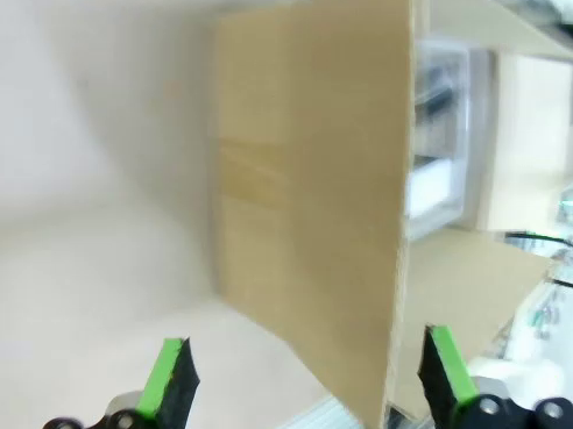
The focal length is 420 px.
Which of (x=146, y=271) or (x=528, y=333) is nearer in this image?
(x=146, y=271)

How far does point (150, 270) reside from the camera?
1.113 ft

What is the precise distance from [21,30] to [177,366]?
249mm

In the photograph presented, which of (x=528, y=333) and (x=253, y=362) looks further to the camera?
(x=528, y=333)

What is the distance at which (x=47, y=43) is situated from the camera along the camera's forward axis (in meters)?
0.241

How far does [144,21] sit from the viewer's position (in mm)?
285

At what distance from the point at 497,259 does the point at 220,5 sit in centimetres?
40.4

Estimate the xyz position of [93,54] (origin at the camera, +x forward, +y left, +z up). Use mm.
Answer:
(267, 138, 117)

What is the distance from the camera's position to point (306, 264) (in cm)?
26.5

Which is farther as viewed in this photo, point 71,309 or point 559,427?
point 71,309

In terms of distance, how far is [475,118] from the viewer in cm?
46.9

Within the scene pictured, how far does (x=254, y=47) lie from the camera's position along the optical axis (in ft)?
0.912

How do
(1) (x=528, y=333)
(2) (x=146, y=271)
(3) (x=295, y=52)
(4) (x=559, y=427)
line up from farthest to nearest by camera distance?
1. (1) (x=528, y=333)
2. (2) (x=146, y=271)
3. (3) (x=295, y=52)
4. (4) (x=559, y=427)

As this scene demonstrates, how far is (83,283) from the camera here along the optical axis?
299 mm

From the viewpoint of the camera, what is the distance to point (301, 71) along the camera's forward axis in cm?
23.8

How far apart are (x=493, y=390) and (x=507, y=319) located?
0.285m

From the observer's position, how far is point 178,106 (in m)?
0.323

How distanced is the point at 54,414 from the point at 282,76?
12.83 inches

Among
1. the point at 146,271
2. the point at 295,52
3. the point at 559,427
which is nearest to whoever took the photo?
the point at 559,427

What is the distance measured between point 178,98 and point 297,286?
0.175m

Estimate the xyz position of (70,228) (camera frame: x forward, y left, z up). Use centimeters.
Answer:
(28.5, 16.1, -0.9)

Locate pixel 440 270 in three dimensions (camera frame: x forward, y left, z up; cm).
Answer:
(44.2, -17.1, -6.1)

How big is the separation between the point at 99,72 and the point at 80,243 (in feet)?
0.420
